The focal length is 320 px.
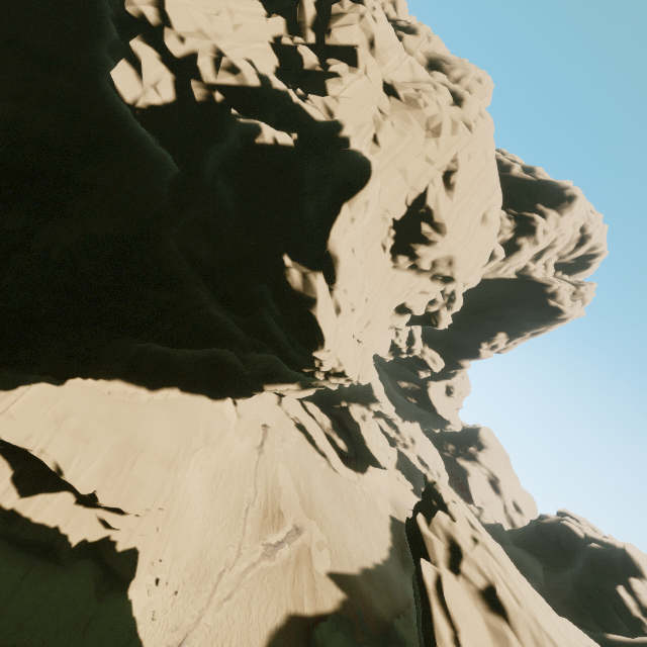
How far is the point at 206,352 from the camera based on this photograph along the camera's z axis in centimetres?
2500

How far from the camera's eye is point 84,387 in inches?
766

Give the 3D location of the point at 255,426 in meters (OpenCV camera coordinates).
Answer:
(-7.34, 11.03, 34.78)

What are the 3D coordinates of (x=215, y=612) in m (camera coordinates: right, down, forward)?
(-6.90, 18.49, 20.72)

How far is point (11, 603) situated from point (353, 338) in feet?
63.0

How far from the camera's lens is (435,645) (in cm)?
905

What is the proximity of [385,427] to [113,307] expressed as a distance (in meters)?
47.1

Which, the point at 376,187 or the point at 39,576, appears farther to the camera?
the point at 39,576

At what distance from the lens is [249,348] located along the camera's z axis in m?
16.4

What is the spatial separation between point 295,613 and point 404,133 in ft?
106

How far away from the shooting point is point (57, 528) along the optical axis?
16.0 m

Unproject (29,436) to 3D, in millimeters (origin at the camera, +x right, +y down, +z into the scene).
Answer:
(-14099, 5412, 15531)

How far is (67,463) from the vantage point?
15.8 metres

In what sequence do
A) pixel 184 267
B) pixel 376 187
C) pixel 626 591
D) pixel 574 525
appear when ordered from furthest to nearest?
1. pixel 574 525
2. pixel 626 591
3. pixel 184 267
4. pixel 376 187

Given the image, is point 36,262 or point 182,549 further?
point 182,549

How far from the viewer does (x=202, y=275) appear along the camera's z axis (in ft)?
36.7

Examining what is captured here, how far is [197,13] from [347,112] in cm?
691

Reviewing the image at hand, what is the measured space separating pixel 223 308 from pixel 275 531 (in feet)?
79.6

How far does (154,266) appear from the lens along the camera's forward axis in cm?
1239

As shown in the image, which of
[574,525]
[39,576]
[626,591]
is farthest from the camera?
[574,525]

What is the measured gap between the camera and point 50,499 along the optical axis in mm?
16125

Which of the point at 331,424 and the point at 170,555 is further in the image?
the point at 331,424

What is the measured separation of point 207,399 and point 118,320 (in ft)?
55.6
